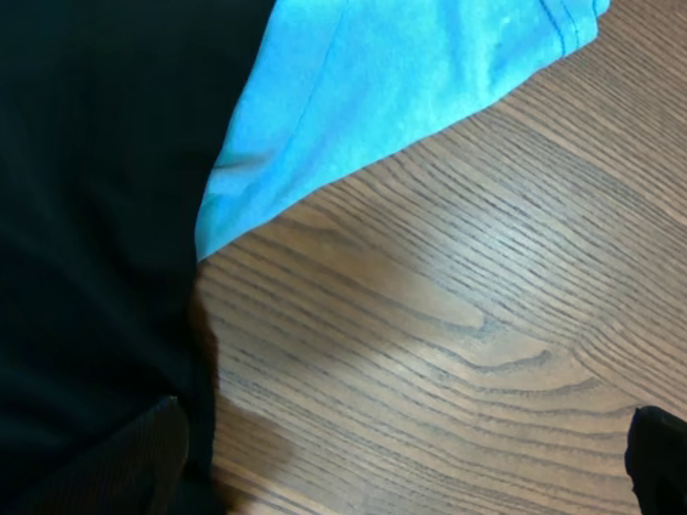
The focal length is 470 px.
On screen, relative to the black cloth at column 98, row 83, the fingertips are lower.
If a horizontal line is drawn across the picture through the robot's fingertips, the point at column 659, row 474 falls below it.
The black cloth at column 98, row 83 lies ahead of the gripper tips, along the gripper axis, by 4.9 in.
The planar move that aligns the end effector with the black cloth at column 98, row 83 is 4.9 in left and 2.1 in up.
